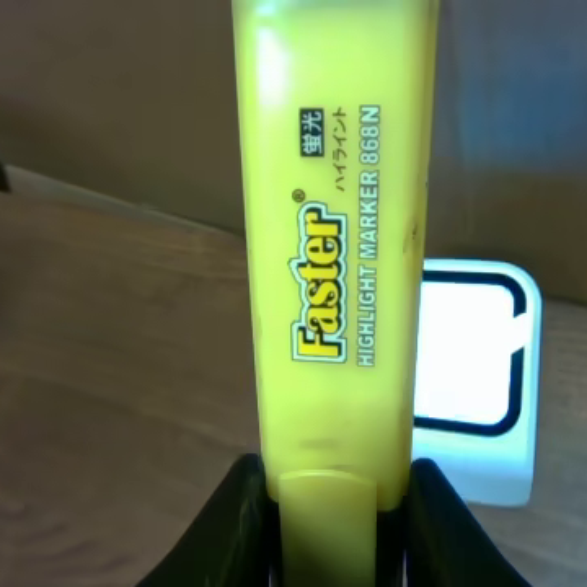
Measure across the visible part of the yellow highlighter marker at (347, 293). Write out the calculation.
Real size: about 2.3 cm
Edges: (251, 293), (416, 293)
Apparent size = 416 - 251 = 165 px
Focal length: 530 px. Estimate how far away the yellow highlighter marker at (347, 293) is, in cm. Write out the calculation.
Depth = focal length * real size / apparent size = 530 * 2.3 / 165 = 7.4 cm
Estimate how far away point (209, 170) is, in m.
0.448
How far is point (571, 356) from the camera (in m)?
0.346
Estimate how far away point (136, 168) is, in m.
0.508
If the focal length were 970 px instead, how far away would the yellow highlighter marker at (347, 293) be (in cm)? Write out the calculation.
Depth = focal length * real size / apparent size = 970 * 2.3 / 165 = 13.5 cm
